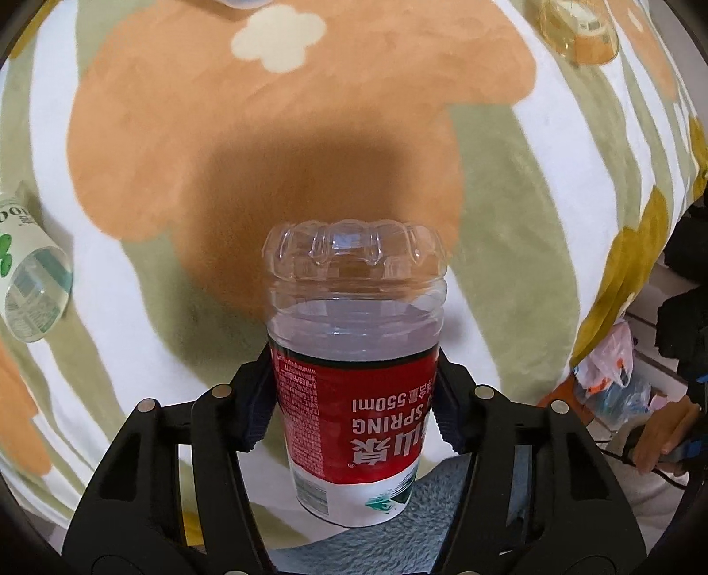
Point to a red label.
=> x=354, y=398
